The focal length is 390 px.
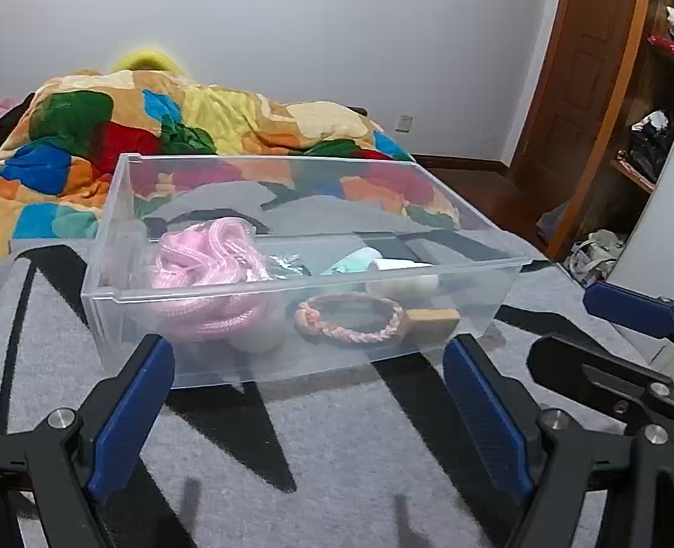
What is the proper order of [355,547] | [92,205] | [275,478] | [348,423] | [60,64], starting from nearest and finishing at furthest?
[355,547] → [275,478] → [348,423] → [92,205] → [60,64]

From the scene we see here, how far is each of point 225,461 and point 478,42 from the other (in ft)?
7.53

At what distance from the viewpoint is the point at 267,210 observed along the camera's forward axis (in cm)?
31.5

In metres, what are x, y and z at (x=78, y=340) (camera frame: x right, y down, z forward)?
(-0.155, 0.044, 0.195)

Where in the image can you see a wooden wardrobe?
[645, 36]

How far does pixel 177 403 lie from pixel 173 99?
721 millimetres

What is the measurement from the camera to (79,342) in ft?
0.64

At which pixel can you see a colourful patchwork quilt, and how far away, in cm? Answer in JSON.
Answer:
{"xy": [196, 131], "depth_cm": 72.8}

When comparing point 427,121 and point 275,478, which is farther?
point 427,121

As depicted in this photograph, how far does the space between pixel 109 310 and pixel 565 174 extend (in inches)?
93.66

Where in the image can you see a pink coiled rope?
(209, 263)

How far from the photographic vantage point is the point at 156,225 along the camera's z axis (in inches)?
11.23

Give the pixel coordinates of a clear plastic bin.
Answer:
(199, 356)

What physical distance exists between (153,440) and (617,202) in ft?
6.06

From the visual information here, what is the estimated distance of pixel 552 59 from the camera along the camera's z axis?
6.044 feet

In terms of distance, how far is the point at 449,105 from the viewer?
6.617 feet

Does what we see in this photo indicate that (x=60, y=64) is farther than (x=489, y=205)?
No

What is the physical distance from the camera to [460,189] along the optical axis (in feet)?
6.82

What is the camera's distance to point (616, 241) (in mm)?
1358

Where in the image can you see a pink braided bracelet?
(354, 323)

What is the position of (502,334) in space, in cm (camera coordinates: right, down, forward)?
(12.9, 4.9, 28.2)

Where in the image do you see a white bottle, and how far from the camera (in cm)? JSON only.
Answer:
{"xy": [403, 286], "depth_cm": 20.0}

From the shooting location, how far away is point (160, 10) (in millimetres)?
1174
